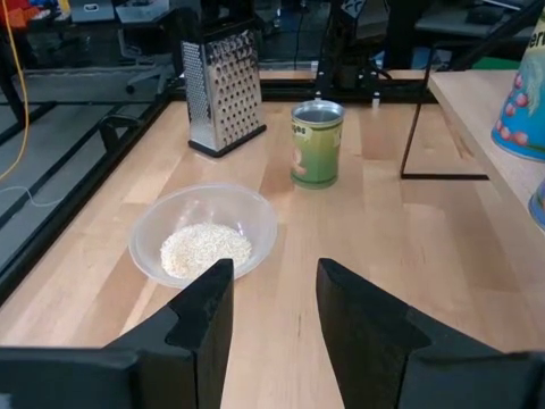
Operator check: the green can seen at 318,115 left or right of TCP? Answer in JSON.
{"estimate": "right"}
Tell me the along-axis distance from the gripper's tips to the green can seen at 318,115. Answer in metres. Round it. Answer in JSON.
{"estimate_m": 0.40}
